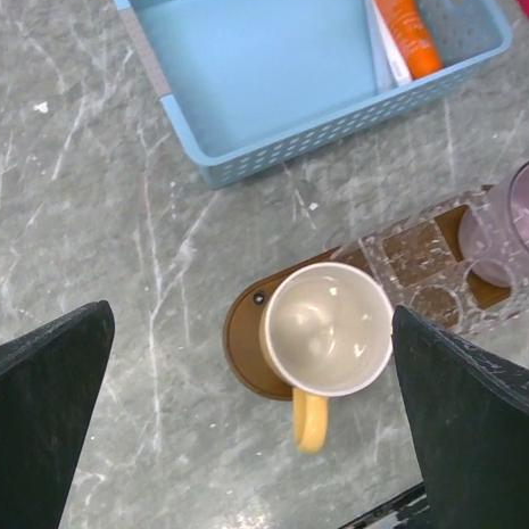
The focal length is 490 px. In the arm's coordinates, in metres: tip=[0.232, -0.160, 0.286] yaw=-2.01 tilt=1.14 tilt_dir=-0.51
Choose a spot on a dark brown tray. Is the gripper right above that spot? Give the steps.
Dark brown tray: at (242, 339)
Where the gripper would land: (215, 359)
Offset right in the picture ≈ 0.021 m
Offset up in the picture ≈ 0.015 m
Picture right, in the arm's axes = (cos(yaw), sin(yaw)) = (cos(-2.01), sin(-2.01)) = (-0.425, -0.905)
Picture up, in the arm's axes = (-sin(yaw), cos(yaw)) = (0.905, -0.425)
Move = offset right * picture right + offset up * picture up = 0.021 * (-0.425, -0.905) + 0.015 * (0.905, -0.425) = (0.005, -0.025) m
New position = tip + move = (0.232, -0.160) + (0.005, -0.025) = (0.237, -0.185) m
Distance to move = sqrt(0.005^2 + (-0.025)^2) = 0.025 m
Lined up (within 0.02 m)? 0.025 >= 0.02, so no
